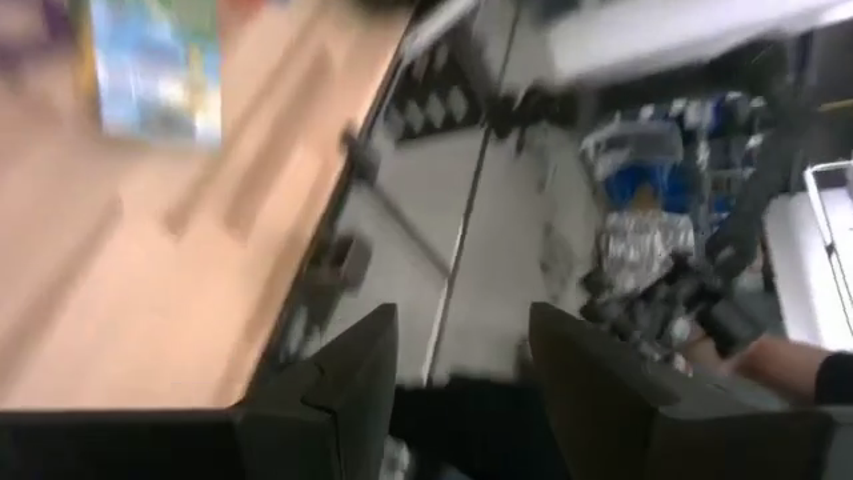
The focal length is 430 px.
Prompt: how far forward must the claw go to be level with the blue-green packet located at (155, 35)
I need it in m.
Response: 0.183 m.

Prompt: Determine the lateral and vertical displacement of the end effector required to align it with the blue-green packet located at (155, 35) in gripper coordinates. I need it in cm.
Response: 17.4 cm left / 8.6 cm up.

